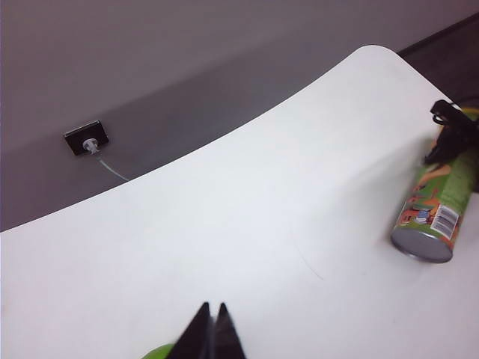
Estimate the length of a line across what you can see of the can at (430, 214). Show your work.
Actual size ≈ 12.3 cm
Endpoints: (417, 258), (448, 162)
Size in the image = √((448 − 417)² + (258 − 162)²) = 101 px
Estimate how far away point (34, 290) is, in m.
0.37
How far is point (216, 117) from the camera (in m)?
1.06
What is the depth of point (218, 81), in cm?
95.0
